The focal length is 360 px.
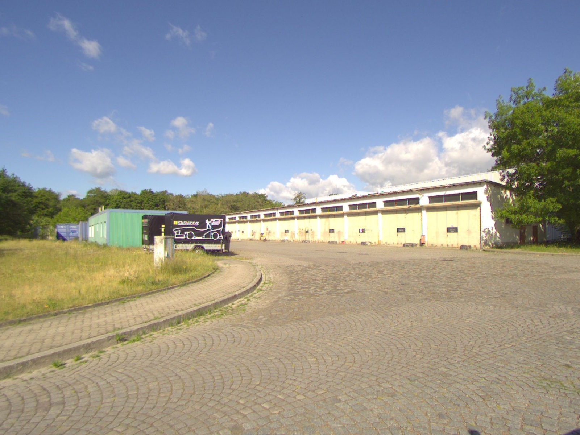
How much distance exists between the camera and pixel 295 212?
56.0 metres

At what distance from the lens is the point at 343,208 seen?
46737mm

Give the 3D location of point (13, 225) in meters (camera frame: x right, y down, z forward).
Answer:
(-59.85, 1.65, 74.78)

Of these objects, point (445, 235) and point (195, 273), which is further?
point (445, 235)

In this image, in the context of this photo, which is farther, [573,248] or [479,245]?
[479,245]

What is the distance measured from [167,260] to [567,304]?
30.9 ft

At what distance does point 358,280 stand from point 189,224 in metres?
11.4

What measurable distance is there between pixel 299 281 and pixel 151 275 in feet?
14.0

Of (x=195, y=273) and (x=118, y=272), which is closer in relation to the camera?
(x=118, y=272)

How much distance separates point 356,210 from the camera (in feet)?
147

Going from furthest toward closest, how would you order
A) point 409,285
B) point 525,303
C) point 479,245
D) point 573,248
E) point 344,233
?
point 344,233, point 479,245, point 573,248, point 409,285, point 525,303

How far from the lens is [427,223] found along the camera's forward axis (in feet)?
118

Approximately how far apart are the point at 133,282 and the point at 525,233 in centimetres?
3680

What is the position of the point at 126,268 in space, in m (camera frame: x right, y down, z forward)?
(-4.10, 1.23, 8.78)

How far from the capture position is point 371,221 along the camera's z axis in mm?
42627

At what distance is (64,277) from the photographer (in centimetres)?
854

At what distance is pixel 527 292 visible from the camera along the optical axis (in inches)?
342

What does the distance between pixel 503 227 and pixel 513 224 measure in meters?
4.43

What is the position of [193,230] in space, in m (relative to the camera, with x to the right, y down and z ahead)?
(-5.32, 0.69, 19.44)

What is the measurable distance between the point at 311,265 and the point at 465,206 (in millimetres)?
23076

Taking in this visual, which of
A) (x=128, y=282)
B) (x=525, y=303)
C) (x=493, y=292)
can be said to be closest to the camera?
(x=525, y=303)

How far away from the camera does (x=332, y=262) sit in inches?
659

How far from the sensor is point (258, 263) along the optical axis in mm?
16019
